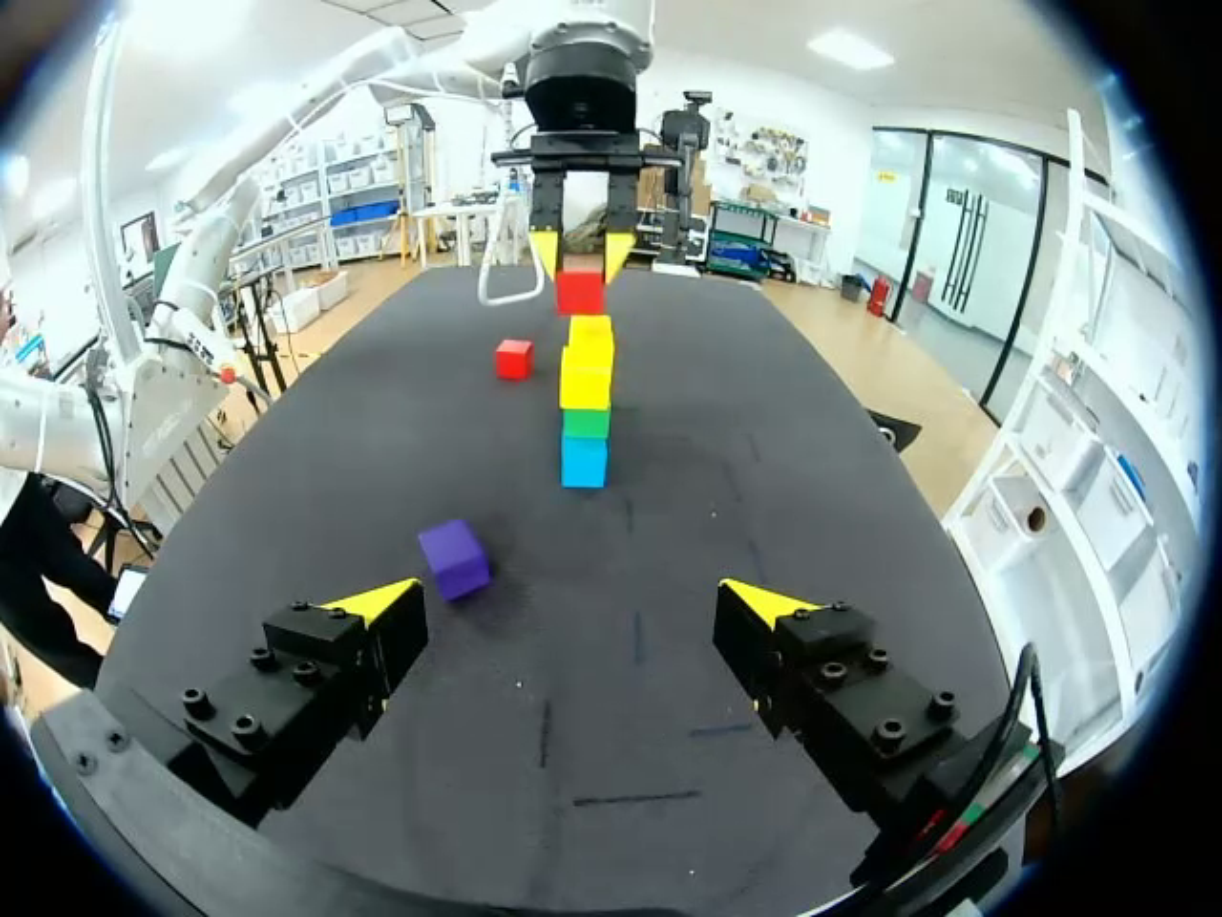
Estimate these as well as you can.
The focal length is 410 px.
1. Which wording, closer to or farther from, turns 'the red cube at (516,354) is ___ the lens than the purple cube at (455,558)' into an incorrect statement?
closer to
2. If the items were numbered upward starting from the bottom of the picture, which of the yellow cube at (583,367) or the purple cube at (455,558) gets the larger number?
the yellow cube
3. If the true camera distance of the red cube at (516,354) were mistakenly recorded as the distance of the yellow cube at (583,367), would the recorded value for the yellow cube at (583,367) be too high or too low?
too high
